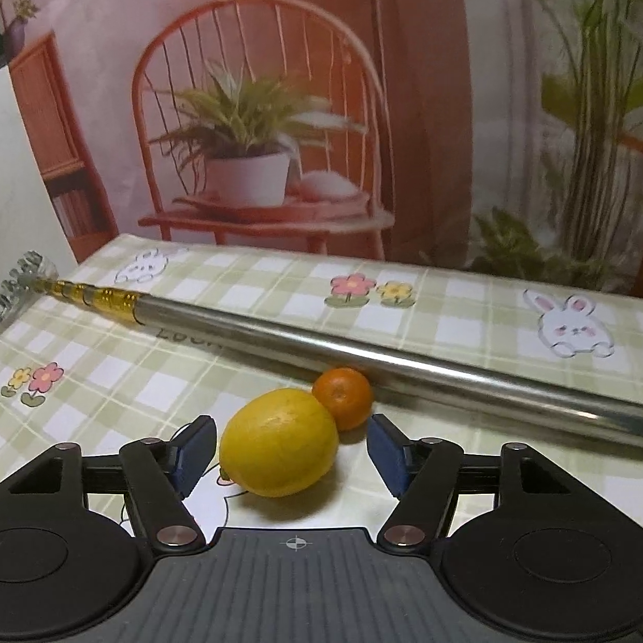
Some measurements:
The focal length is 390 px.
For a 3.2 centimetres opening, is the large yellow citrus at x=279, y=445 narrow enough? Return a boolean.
False
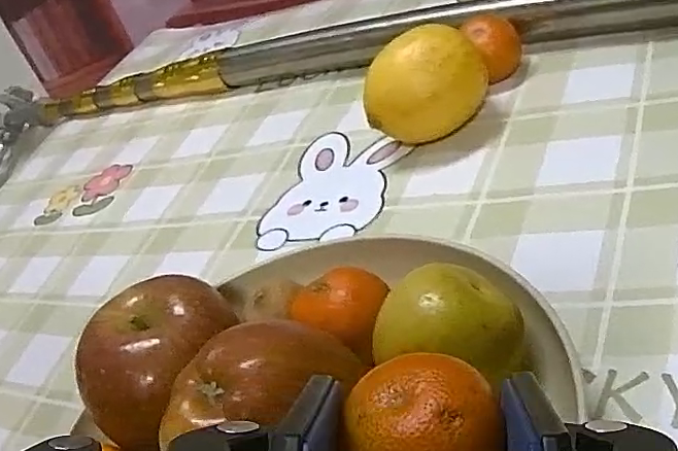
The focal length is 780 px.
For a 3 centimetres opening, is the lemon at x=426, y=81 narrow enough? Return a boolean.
False
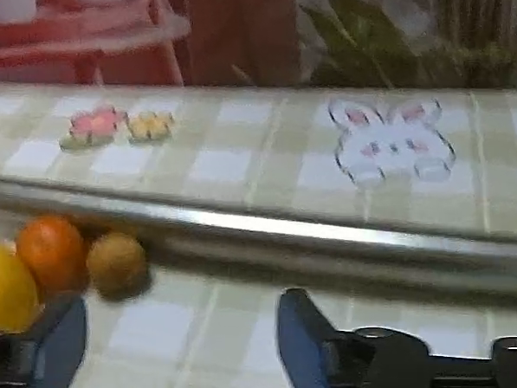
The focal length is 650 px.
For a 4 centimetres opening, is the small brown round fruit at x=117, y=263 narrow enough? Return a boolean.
True
